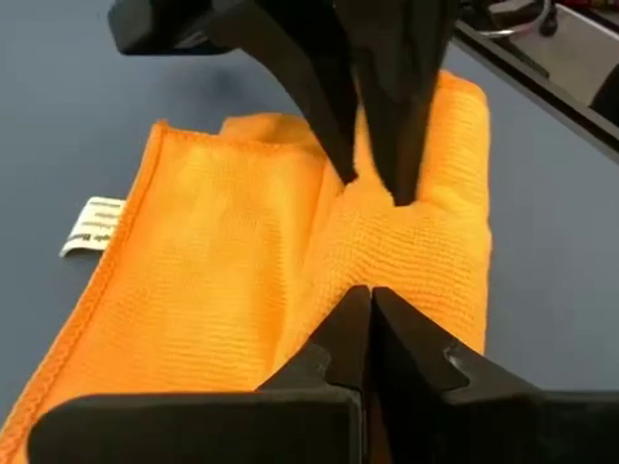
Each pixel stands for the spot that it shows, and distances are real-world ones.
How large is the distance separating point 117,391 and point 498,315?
123mm

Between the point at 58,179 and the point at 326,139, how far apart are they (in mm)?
114

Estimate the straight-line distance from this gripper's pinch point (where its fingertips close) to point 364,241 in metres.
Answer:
0.03

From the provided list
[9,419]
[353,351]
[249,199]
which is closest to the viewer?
[353,351]

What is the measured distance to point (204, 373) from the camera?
134mm

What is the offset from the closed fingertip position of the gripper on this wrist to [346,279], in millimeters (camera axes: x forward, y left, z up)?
(14, 5, 6)

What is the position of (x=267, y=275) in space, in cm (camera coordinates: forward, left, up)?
(15.2, 1.5, -1.6)

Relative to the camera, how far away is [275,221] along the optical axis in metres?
0.17

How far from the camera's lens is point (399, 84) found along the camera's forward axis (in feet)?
0.39

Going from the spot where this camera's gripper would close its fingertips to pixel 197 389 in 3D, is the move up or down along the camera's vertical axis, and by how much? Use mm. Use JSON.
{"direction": "down", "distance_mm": 29}

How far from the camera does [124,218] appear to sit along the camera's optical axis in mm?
162

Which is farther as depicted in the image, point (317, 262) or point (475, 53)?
point (475, 53)

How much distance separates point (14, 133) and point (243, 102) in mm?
101

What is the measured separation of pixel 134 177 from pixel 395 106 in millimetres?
111

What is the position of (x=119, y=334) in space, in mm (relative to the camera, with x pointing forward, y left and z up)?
(142, 64, -34)

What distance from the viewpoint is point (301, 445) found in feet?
0.12

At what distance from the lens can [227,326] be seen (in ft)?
0.46

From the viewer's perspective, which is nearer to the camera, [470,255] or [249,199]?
[470,255]

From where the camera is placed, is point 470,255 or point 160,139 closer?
point 470,255

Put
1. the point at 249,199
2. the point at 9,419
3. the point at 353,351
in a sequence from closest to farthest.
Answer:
the point at 353,351 < the point at 9,419 < the point at 249,199

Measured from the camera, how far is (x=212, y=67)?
0.21 m

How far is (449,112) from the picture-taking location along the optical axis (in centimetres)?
15.0

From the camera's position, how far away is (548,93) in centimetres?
18.6

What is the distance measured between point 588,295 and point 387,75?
0.322ft

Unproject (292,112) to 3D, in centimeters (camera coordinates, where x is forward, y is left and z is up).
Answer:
(19.3, 0.8, 5.5)

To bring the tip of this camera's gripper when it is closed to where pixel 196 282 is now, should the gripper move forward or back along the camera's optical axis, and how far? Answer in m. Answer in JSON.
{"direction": "forward", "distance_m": 0.044}

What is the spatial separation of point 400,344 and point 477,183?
0.287 feet
